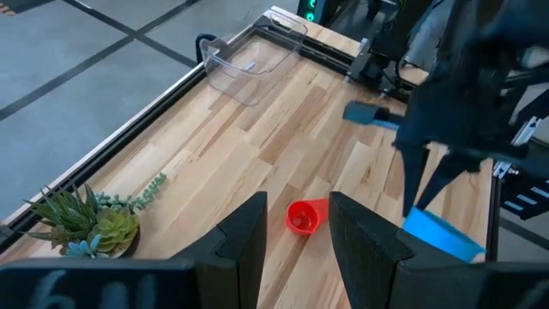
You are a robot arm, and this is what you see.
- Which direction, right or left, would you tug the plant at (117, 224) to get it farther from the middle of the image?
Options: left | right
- left
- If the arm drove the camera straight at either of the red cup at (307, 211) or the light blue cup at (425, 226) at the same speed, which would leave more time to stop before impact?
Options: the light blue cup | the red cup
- the red cup
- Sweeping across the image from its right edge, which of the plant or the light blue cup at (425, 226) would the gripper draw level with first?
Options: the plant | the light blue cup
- the light blue cup
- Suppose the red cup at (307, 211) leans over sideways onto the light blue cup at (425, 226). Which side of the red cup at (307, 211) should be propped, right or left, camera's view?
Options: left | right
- right
